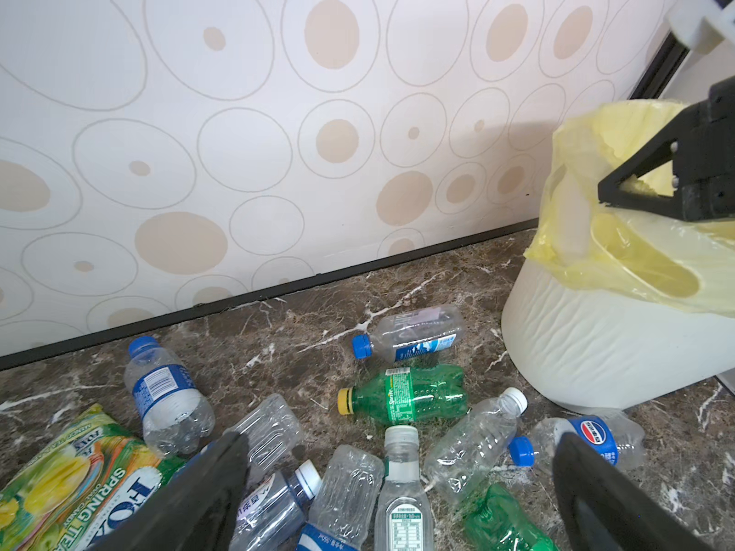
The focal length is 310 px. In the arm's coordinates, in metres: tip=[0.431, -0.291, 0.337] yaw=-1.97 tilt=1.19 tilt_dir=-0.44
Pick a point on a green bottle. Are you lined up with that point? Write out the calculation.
Green bottle: at (406, 396)
Going straight down, the gripper lands at: (369, 532)
Error right in the image ~ 0.037 m
Error up in the image ~ 0.119 m
Image right, in the arm's axes = (cos(yaw), sin(yaw)) = (cos(-1.97), sin(-1.97)) = (-0.389, -0.921)
Image up, in the arm's axes = (-sin(yaw), cos(yaw)) = (0.921, -0.389)
Move = error right * image right + error up * image up = 0.037 * (-0.389, -0.921) + 0.119 * (0.921, -0.389) = (0.095, -0.080) m
Target = tip + move = (0.431, -0.291) + (0.095, -0.080) = (0.526, -0.371) m
Length of the move = sqrt(0.095**2 + (-0.080)**2) = 0.124 m
Lined up (within 0.02 m)? 0.124 >= 0.02, so no
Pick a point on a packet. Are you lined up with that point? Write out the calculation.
Packet: at (72, 467)
Going straight down, the gripper lands at: (369, 532)
Error right in the image ~ -0.314 m
Error up in the image ~ 0.053 m
Image right, in the arm's axes = (cos(yaw), sin(yaw)) = (cos(-1.97), sin(-1.97)) = (-0.389, -0.921)
Image up, in the arm's axes = (-sin(yaw), cos(yaw)) = (0.921, -0.389)
Move = error right * image right + error up * image up = -0.314 * (-0.389, -0.921) + 0.053 * (0.921, -0.389) = (0.171, 0.269) m
Target = tip + move = (0.431, -0.291) + (0.171, 0.269) = (0.602, -0.022) m
Length of the move = sqrt(0.171**2 + 0.269**2) = 0.319 m
Lined up (within 0.02 m)? 0.319 >= 0.02, so no
